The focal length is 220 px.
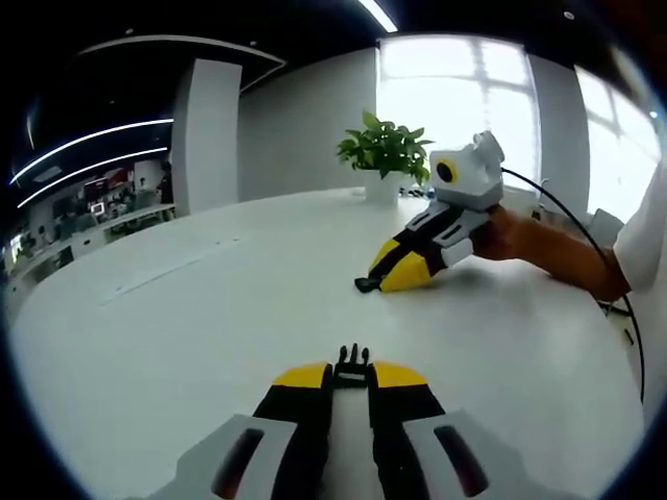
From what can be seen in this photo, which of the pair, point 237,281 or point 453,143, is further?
point 453,143

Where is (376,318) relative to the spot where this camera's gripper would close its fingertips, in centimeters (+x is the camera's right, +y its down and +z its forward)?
(2.8, -0.6, 3.7)

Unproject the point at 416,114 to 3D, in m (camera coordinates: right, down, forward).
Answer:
(0.790, -1.560, 1.888)

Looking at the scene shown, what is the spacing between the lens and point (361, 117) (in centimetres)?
213.3

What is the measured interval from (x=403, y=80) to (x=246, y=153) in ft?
9.031

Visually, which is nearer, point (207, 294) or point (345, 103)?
point (207, 294)

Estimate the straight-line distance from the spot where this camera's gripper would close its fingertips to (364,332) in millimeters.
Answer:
28

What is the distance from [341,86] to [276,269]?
2.817 m

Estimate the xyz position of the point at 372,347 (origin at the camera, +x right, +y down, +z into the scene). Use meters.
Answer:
(0.019, 0.056, 0.132)

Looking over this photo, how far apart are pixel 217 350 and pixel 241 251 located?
20.4cm

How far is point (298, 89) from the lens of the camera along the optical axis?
2366 mm

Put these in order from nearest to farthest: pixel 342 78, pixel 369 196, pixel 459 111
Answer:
1. pixel 369 196
2. pixel 459 111
3. pixel 342 78

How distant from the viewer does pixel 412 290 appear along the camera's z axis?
20.4 centimetres

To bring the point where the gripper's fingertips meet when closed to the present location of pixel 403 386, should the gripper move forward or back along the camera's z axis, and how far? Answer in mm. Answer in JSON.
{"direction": "back", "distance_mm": 47}

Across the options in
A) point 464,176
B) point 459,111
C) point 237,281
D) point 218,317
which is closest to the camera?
point 218,317

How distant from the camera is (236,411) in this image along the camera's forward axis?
8.1cm

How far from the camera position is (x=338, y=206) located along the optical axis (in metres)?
0.687

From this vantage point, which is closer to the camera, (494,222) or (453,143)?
(494,222)

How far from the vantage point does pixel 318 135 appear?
247.9cm

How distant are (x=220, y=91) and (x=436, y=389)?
3.566m

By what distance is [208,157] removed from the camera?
2.316m

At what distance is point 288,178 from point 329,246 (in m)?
2.951

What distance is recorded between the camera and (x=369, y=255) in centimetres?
28.9

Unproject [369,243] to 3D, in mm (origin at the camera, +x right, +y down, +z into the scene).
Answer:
(41, -25, 337)

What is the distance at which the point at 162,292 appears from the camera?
17.8cm

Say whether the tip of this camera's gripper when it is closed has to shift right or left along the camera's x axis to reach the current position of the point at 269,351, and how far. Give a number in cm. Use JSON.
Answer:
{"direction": "left", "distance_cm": 4.3}

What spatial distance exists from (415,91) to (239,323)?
103.97 inches
